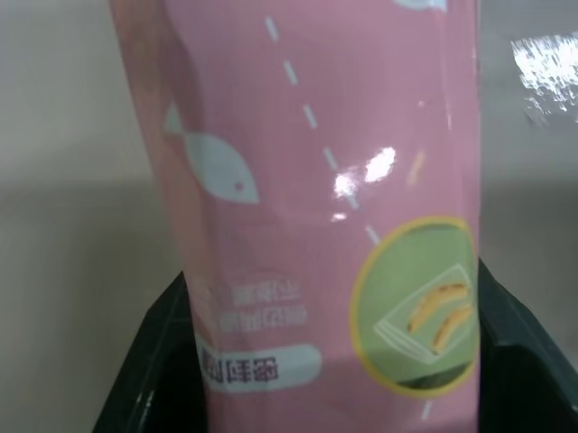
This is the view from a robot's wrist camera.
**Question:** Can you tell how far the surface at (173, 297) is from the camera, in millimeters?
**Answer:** 71

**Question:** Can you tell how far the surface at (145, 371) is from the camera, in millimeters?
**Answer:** 59

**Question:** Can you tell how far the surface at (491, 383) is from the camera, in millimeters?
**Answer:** 64

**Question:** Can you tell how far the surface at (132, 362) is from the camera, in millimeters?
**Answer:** 60

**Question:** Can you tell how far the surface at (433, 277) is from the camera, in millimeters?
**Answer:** 59

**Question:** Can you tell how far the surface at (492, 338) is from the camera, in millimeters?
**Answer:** 63

